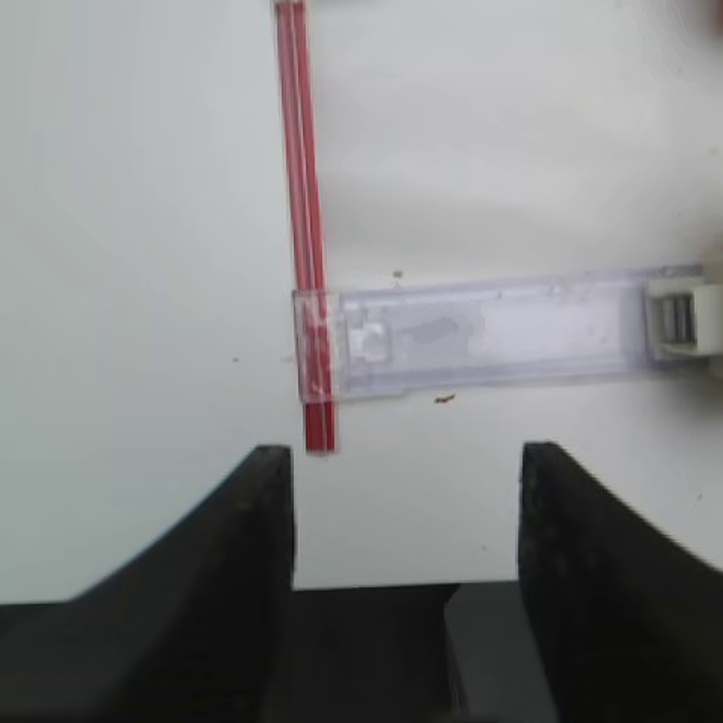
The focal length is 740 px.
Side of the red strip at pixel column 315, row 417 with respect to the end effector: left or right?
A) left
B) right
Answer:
A)
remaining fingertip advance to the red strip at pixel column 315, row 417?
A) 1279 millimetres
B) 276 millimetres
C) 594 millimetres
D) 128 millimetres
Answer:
D)
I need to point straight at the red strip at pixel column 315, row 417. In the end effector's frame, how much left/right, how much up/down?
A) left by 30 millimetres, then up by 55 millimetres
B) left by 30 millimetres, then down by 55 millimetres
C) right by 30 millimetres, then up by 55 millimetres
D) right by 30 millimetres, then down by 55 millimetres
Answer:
B)
